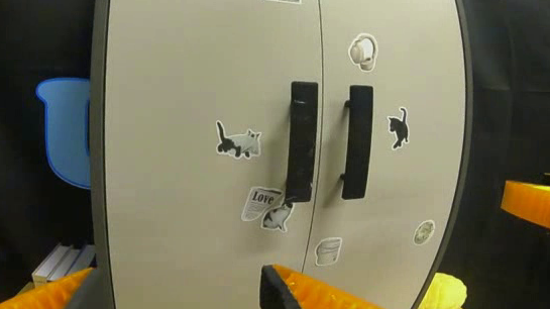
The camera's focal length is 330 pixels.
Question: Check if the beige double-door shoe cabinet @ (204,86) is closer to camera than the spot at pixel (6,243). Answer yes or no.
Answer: yes

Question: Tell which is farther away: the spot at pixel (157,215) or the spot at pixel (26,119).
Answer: the spot at pixel (26,119)

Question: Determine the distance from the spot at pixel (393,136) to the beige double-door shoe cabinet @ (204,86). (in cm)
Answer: 25.6 centimetres

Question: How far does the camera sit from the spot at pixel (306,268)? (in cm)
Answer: 42.2 centimetres

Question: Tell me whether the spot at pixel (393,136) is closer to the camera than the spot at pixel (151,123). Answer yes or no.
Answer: no

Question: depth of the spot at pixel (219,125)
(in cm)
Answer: 35.2 centimetres

